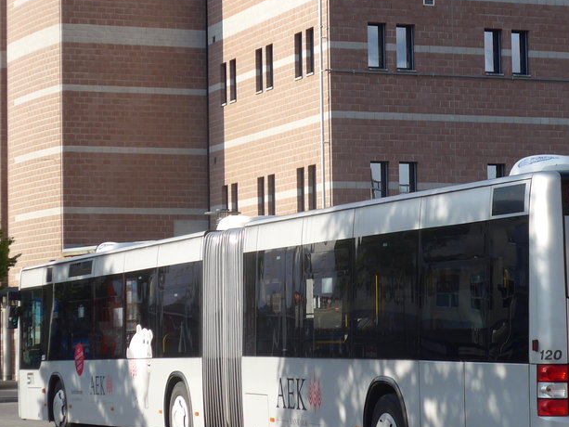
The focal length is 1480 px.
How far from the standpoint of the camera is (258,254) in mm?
17514

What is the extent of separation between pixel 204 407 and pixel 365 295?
4791mm

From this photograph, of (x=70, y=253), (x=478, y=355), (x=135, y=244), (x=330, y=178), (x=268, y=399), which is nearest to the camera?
(x=478, y=355)

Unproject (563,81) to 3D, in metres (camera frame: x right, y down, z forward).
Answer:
(8.23, -3.90, 43.28)

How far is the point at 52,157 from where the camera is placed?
5051 cm

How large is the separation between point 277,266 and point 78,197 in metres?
33.8

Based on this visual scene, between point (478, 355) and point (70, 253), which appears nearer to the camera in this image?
point (478, 355)

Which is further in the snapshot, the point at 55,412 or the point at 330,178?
the point at 330,178

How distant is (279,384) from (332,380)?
145 cm

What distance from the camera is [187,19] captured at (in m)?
50.8

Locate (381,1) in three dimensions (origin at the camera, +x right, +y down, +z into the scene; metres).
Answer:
(2.74, -5.97, 41.56)

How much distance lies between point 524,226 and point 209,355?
7510 millimetres

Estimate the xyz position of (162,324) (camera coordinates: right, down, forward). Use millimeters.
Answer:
(-1668, 1525, 20556)

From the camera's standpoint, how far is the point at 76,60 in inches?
1973

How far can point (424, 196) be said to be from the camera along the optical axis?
14.0 m

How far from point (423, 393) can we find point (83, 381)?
1081 cm

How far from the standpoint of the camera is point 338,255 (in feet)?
50.9

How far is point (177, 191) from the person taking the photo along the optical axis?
5111 centimetres

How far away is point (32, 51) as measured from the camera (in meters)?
52.0

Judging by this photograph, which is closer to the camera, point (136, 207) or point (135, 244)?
point (135, 244)

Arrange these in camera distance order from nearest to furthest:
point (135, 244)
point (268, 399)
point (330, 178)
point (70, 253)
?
point (268, 399) < point (135, 244) < point (330, 178) < point (70, 253)

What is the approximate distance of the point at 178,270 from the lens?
791 inches

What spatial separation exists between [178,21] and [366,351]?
37.1 meters
